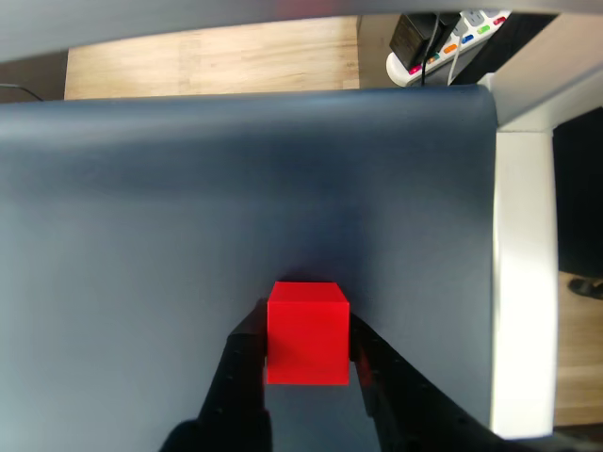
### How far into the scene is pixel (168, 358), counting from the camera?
0.142 m.

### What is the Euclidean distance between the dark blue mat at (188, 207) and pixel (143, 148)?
0.042 m.

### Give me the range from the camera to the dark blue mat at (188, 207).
0.134 m.

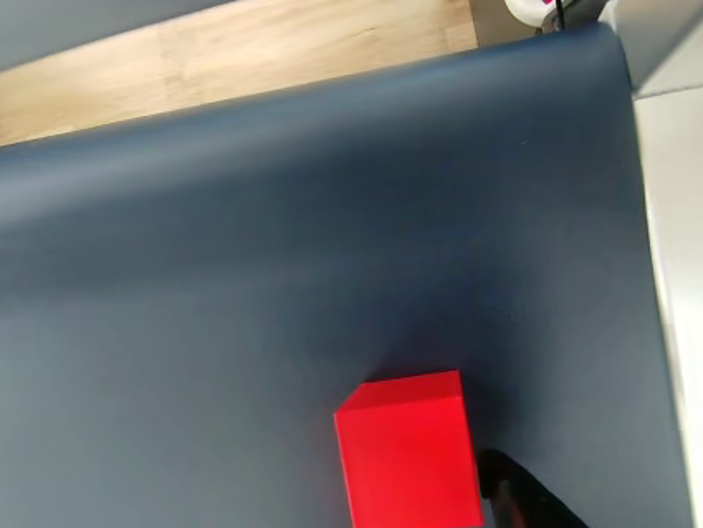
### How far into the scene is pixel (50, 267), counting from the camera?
0.143 m.

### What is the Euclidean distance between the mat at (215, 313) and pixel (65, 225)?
0.055 m.

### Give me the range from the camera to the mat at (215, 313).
0.134 m.

